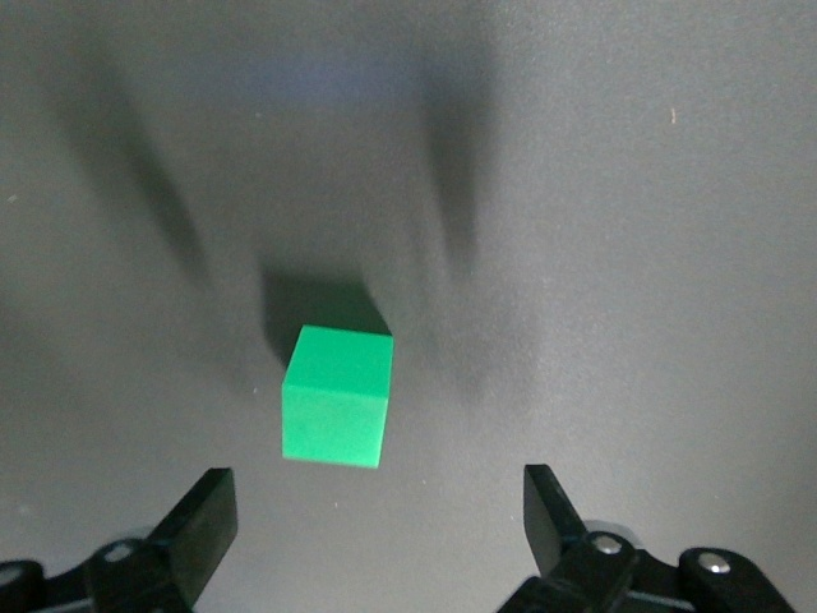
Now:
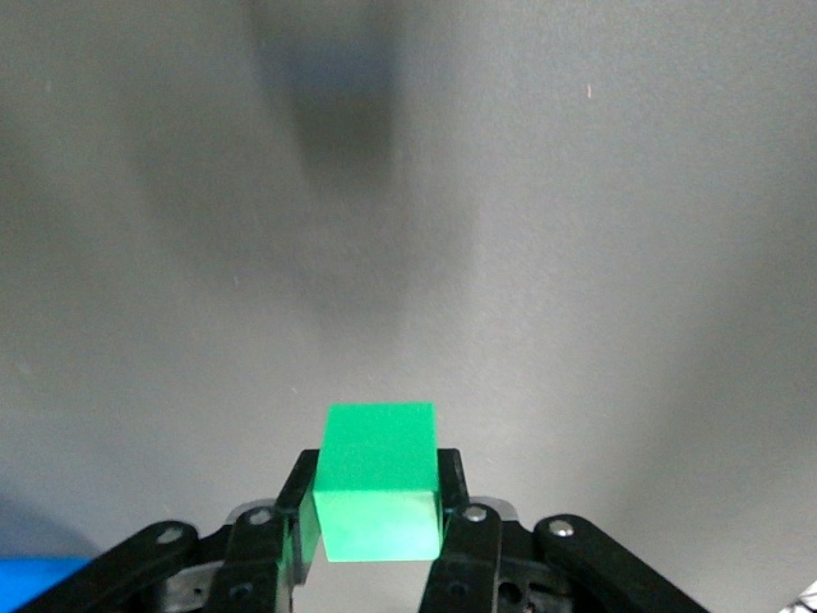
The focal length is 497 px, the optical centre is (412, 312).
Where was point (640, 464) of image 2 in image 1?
[760, 551]
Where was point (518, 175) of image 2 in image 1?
[587, 229]
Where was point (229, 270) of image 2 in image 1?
[241, 376]
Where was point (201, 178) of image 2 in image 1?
[197, 275]
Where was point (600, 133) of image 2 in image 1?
[690, 166]
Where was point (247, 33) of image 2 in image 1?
[235, 99]
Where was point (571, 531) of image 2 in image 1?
on the gripper
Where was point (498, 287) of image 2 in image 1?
[570, 365]
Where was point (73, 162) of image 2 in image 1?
[47, 273]
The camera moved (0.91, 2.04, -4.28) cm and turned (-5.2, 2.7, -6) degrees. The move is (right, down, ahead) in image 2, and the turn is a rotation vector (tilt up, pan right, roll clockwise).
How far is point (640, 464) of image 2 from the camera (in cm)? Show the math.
Match in image 1: (760, 551)
Lens distortion: small
Without the rotation = (760, 551) rotated by (5.2, -2.7, 6) degrees = (691, 523)
Shift in y = 523 − 464 = 59 px
Pixels from centre = 523 − 312 = 211 px
Depth = (focal length × move down − pixels from centre × move ahead) ÷ shift = (497 × 2.04 − 211 × (-4.28)) ÷ 59 = (1013.88 − (-903.08)) ÷ 59 = 1916.96 ÷ 59 = 32.5 cm
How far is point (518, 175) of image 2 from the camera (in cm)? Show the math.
Match in image 1: (587, 229)
Lens distortion: small
Without the rotation = (587, 229) rotated by (5.2, -2.7, 6) degrees = (574, 201)
Shift in x = 574 − 518 = 56 px
Pixels from centre = 574 − 412 = 162 px
Depth = (focal length × move right − pixels from centre × move ahead) ÷ shift = (497 × 0.91 − 162 × (-4.28)) ÷ 56 = (452.27 − (-693.36)) ÷ 56 = 1145.63 ÷ 56 = 20.5 cm
